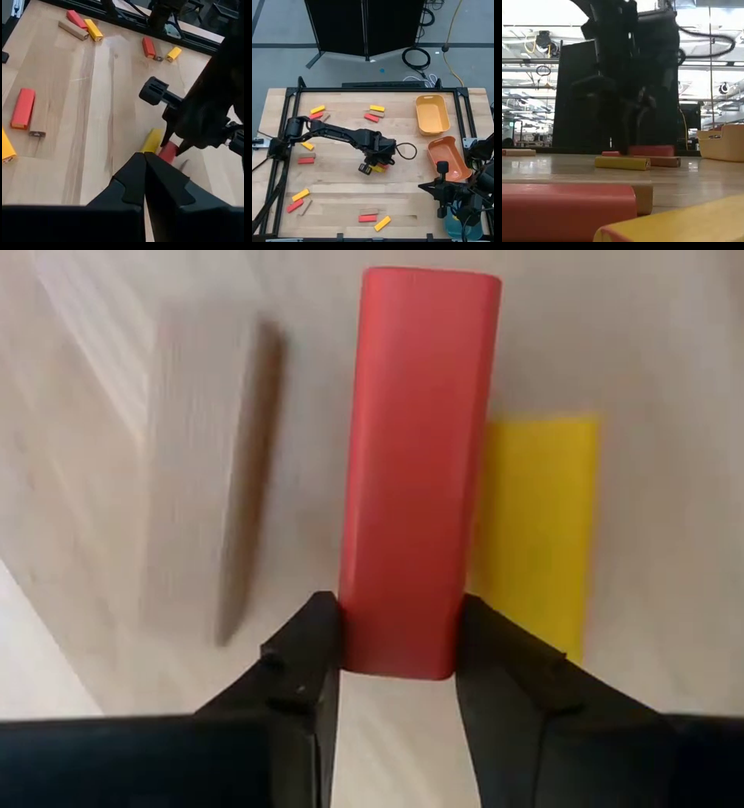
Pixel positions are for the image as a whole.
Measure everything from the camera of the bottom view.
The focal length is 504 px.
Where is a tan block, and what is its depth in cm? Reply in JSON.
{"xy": [196, 483], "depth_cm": 13.2}
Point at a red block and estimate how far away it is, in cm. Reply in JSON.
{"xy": [420, 452], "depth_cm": 8.9}
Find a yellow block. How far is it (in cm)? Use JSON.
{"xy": [535, 515], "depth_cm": 10.8}
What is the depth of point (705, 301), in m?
0.12
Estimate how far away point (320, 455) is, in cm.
13.0
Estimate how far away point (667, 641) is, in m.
0.14
